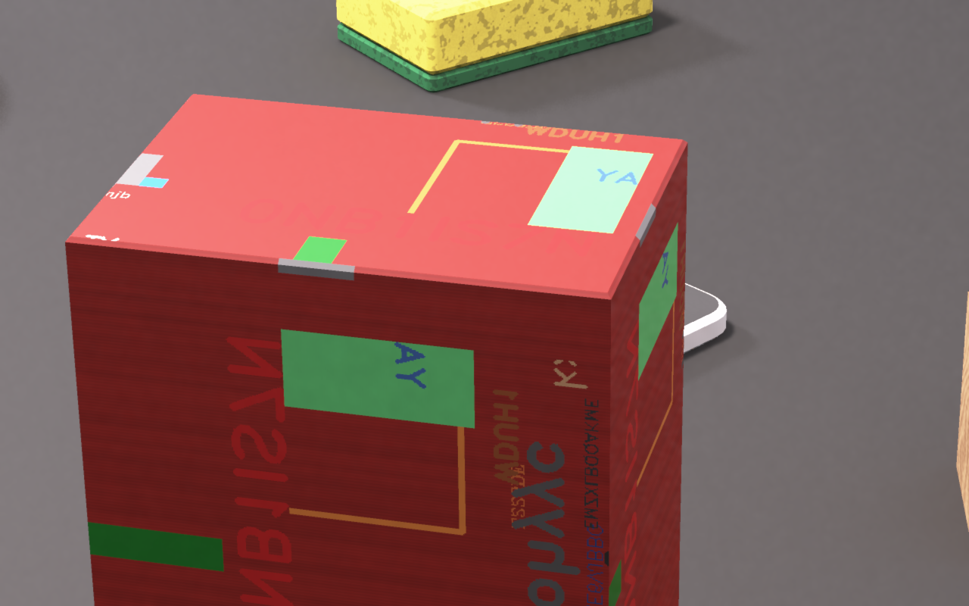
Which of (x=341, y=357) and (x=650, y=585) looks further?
(x=650, y=585)

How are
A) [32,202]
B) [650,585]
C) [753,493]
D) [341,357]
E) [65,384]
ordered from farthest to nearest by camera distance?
[32,202] > [65,384] > [753,493] > [650,585] > [341,357]

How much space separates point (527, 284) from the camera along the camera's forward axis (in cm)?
50.3

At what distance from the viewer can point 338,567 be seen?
53.7cm

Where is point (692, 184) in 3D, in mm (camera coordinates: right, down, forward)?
(63, -36, 947)

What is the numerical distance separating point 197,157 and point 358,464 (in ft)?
0.213

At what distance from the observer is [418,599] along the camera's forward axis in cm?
53.5

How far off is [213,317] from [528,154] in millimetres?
67

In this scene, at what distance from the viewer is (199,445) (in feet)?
1.747

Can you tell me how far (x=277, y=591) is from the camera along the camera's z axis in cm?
54.2

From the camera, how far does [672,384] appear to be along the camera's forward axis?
566mm

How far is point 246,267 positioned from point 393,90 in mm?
505

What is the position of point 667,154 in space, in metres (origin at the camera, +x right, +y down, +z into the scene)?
(0.032, -0.026, 0.548)

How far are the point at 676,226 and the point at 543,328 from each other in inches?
2.20

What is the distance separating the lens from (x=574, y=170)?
0.543 metres

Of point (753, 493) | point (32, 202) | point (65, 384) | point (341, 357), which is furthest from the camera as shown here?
point (32, 202)

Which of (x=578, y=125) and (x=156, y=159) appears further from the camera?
(x=578, y=125)

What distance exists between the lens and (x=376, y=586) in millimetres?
536

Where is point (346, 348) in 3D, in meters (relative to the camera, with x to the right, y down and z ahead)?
(-0.023, 0.008, 0.516)

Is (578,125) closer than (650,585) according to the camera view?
No

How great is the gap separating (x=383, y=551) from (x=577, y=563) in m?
0.034

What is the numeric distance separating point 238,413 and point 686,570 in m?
0.244

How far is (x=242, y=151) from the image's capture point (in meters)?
0.551
